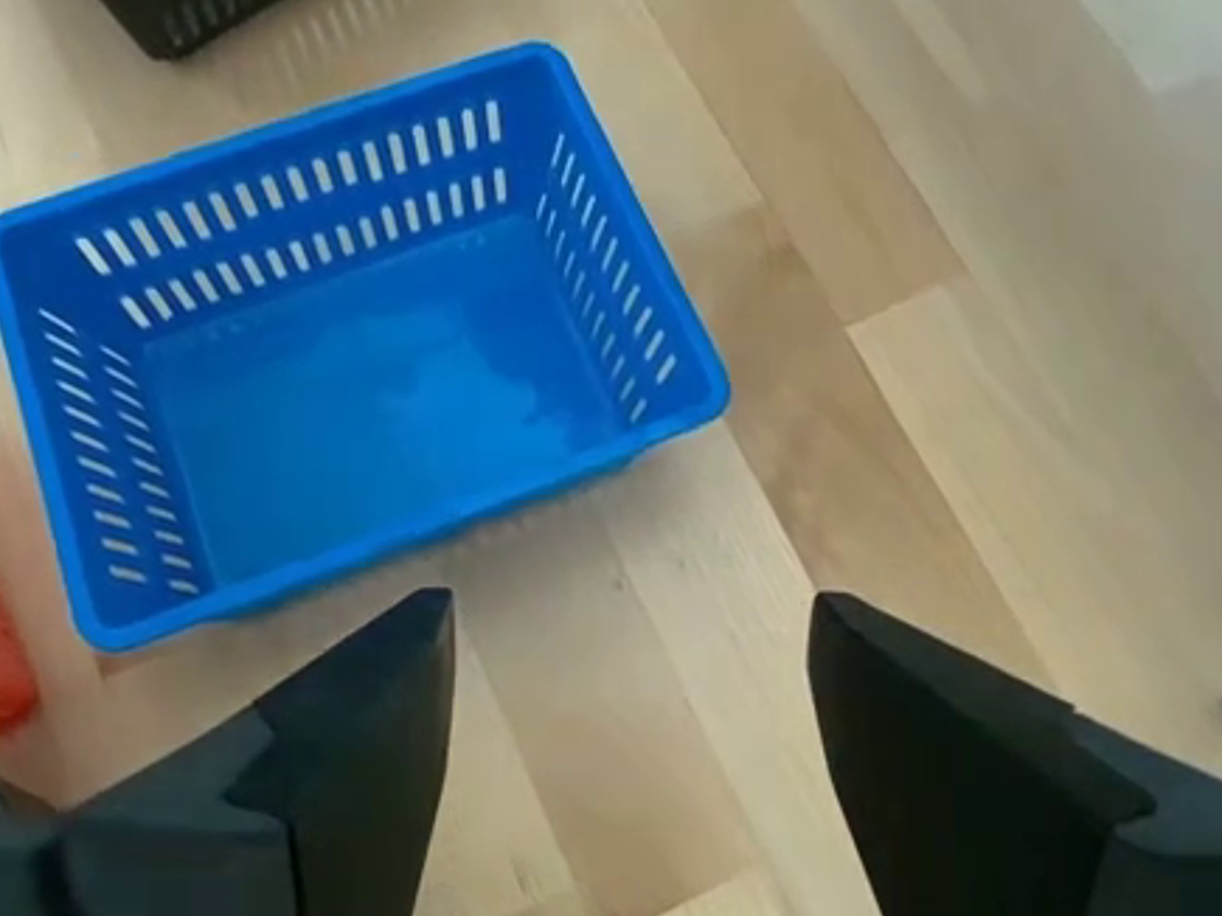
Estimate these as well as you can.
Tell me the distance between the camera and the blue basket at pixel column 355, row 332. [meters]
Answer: Approx. 0.273 meters.
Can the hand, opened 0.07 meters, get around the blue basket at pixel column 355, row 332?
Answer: No.
